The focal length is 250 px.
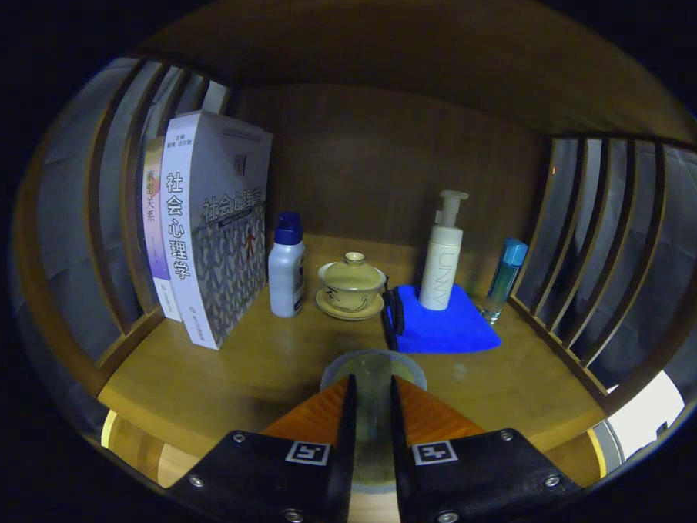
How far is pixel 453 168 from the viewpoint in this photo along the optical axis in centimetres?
33.6

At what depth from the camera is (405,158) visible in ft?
1.095

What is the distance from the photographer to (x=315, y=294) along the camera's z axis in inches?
14.18

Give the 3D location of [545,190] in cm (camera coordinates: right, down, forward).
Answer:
(32.5, -14.4, 31.1)

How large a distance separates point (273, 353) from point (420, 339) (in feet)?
0.523

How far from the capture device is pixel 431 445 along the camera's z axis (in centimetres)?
5.4

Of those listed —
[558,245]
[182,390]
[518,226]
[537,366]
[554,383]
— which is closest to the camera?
[182,390]

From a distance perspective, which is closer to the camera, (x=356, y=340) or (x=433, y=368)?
(x=433, y=368)

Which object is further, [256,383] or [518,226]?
[518,226]

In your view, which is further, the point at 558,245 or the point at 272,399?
the point at 558,245

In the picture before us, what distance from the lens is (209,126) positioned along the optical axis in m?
0.150

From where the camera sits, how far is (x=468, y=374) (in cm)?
22.3

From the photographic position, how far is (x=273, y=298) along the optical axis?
0.933 feet

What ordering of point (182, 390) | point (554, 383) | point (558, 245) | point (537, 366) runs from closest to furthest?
1. point (182, 390)
2. point (554, 383)
3. point (537, 366)
4. point (558, 245)

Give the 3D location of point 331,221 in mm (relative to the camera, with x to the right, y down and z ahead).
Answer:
(-26, -69, 377)

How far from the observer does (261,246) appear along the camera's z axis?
0.338 meters

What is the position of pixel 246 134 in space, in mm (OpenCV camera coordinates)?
(-109, -153, 217)

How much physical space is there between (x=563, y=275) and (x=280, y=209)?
44.1 cm

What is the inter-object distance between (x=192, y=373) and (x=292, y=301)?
0.151 metres

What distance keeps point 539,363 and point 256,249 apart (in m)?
0.412

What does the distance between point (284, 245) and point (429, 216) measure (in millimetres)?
228

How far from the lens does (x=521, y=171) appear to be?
12.85 inches

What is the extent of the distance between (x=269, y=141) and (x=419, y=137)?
0.210 metres
